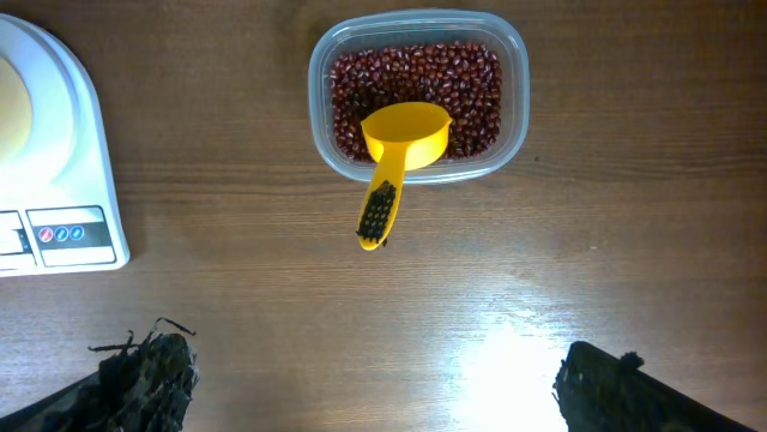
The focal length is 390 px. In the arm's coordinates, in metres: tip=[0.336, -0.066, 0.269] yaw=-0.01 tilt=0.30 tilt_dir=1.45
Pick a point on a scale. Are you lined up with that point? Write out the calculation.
Scale: at (62, 235)
Spot straight below the gripper: (373, 246)
Error right in the picture ≈ -0.280 m
Error up in the picture ≈ -0.018 m (as if seen from straight overhead; perspective puts the point's pixel above the landing spot)
Picture right, in the arm's axes = (cos(yaw), sin(yaw)) = (cos(-0.01), sin(-0.01)) = (1.000, -0.010)
Picture up, in the arm's axes = (-sin(yaw), cos(yaw)) = (0.010, 1.000)
Move = error right * picture right + error up * picture up = -0.280 * (1.000, -0.010) + (-0.018) * (0.010, 1.000) = (-0.280, -0.015) m
New position = tip + move = (0.336, -0.066) + (-0.280, -0.015) = (0.056, -0.081) m
Distance to move = sqrt((-0.280)^2 + (-0.015)^2) = 0.280 m
Lined up (within 0.02 m)? 0.280 >= 0.02, so no
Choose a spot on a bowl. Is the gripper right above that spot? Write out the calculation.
Bowl: at (422, 25)
Spot straight below the gripper: (373, 246)
Error right in the picture ≈ 0.036 m
Error up in the picture ≈ 0.145 m
Picture right, in the arm's axes = (cos(yaw), sin(yaw)) = (cos(-0.01), sin(-0.01)) = (1.000, -0.010)
Picture up, in the arm's axes = (-sin(yaw), cos(yaw)) = (0.010, 1.000)
Move = error right * picture right + error up * picture up = 0.036 * (1.000, -0.010) + 0.145 * (0.010, 1.000) = (0.037, 0.145) m
New position = tip + move = (0.336, -0.066) + (0.037, 0.145) = (0.373, 0.079) m
Distance to move = sqrt(0.037^2 + 0.145^2) = 0.150 m
Lined up (within 0.02 m)? 0.150 >= 0.02, so no
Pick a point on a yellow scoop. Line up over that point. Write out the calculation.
Yellow scoop: at (405, 127)
Spot straight below the gripper: (373, 246)
Error right in the picture ≈ 0.024 m
Error up in the picture ≈ 0.073 m
Picture right, in the arm's axes = (cos(yaw), sin(yaw)) = (cos(-0.01), sin(-0.01)) = (1.000, -0.010)
Picture up, in the arm's axes = (-sin(yaw), cos(yaw)) = (0.010, 1.000)
Move = error right * picture right + error up * picture up = 0.024 * (1.000, -0.010) + 0.073 * (0.010, 1.000) = (0.025, 0.073) m
New position = tip + move = (0.336, -0.066) + (0.025, 0.073) = (0.361, 0.007) m
Distance to move = sqrt(0.025^2 + 0.073^2) = 0.077 m
Lined up to begin with (within 0.02 m)? 0.077 >= 0.02, so no
